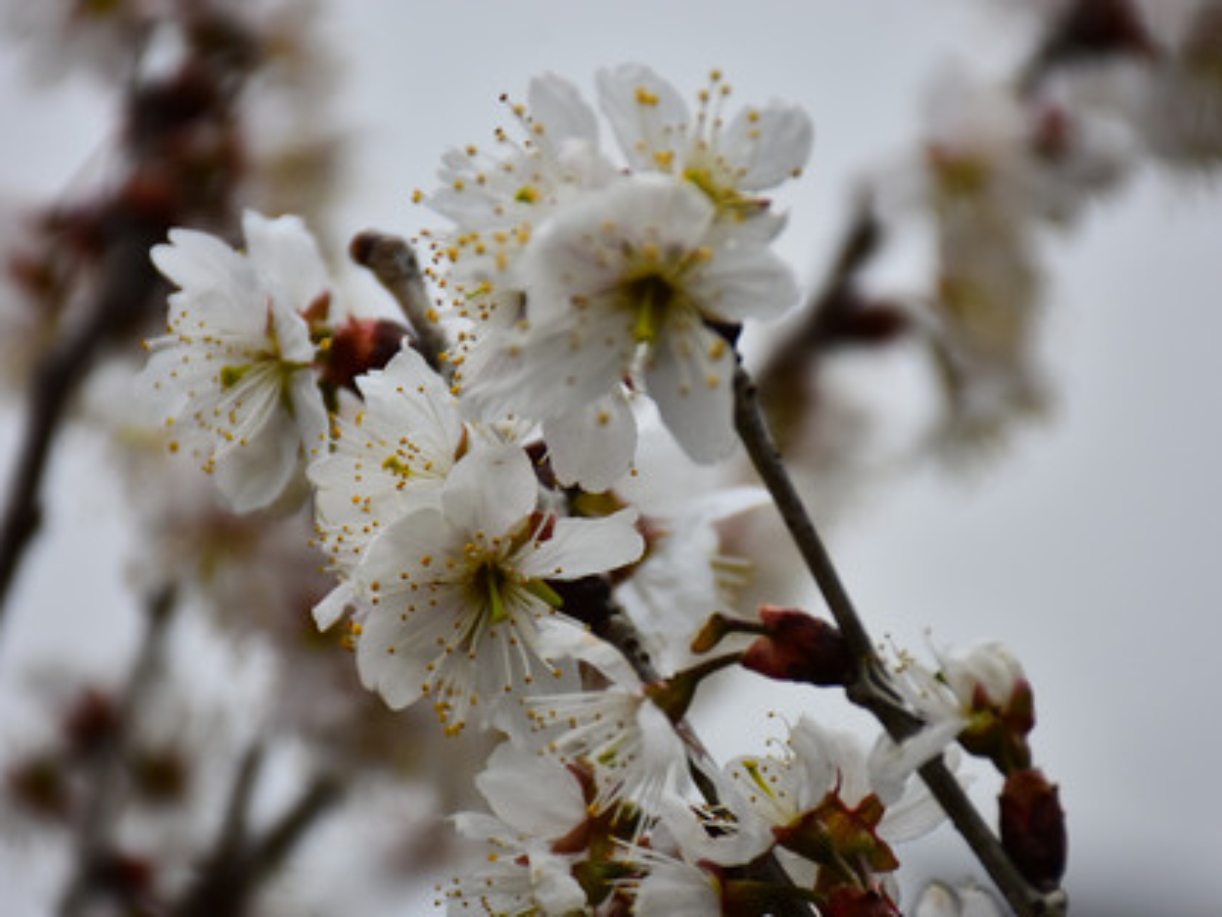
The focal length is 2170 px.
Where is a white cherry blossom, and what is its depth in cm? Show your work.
Position in the image: (630, 321)
Endpoints: (533, 418), (724, 230)
Apparent size = sqrt((724 - 533)^2 + (418 - 230)^2) = 268 px
Actual size ≈ 2.0 cm
Depth = focal length * actual size / apparent size = 2170 * 2.0 / 268 = 16.2 cm
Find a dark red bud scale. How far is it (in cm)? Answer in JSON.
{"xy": [1035, 827], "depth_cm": 16.4}
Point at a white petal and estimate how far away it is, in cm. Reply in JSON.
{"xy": [694, 392], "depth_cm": 16.2}
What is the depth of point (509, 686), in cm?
17.3
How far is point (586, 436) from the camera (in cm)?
16.5
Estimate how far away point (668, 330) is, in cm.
16.5
